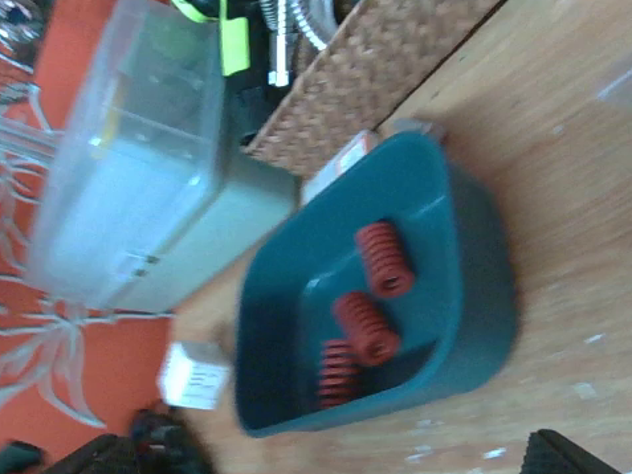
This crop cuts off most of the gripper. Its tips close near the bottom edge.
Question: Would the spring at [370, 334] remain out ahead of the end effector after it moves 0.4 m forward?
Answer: nope

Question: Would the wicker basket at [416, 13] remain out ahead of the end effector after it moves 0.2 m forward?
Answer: yep

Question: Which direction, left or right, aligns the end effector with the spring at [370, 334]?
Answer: right

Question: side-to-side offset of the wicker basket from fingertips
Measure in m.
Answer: right 0.056 m

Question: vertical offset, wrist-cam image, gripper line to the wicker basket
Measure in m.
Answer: up 0.077 m

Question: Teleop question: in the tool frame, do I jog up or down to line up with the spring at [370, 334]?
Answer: down

